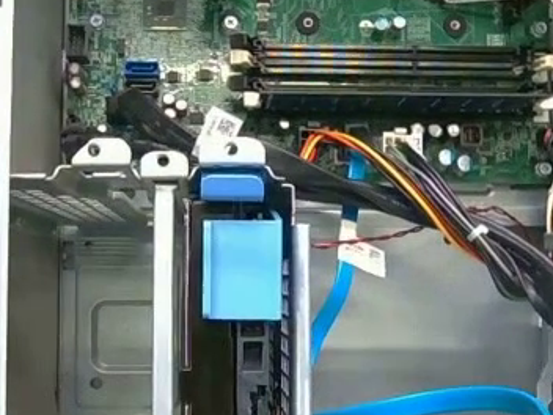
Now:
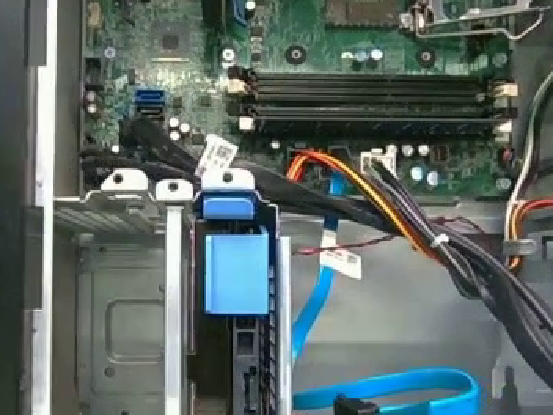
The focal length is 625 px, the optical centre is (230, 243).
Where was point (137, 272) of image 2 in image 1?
[128, 270]
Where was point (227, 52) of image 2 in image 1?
[229, 19]
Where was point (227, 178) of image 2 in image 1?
[231, 149]
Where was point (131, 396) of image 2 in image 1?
[120, 411]
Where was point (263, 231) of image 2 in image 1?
[275, 217]
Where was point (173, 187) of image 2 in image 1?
[164, 161]
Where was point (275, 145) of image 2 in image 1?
[285, 124]
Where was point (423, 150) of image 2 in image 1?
[453, 130]
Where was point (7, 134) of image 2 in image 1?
out of view
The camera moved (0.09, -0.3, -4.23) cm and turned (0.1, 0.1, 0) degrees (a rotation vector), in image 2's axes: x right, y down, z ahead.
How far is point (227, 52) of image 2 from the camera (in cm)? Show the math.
Same point in image 1: (229, 19)
Lens distortion: small
Without the rotation = (229, 19) rotated by (-0.1, -0.1, 0) degrees = (228, 20)
Disparity in y = 20 − 52 = -32 px
Pixels from centre = 20 − 243 = -223 px
Depth = (focal length × move down − pixels from centre × move ahead) ÷ disparity = (625 × (-0.3) − (-223) × (-4.23)) ÷ (-32) = (-187.5 − 943.29) ÷ (-32) = -1130.79 ÷ (-32) = 35.3 cm
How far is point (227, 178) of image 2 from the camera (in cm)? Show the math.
Same point in image 1: (231, 149)
Lens distortion: small
Without the rotation = (231, 149) rotated by (-0.1, -0.1, 0) degrees = (230, 150)
Disparity in y = 150 − 178 = -28 px
Pixels from centre = 150 − 243 = -93 px
Depth = (focal length × move down − pixels from centre × move ahead) ÷ disparity = (625 × (-0.3) − (-93) × (-4.23)) ÷ (-28) = (-187.5 − 393.39) ÷ (-28) = -580.89 ÷ (-28) = 20.7 cm
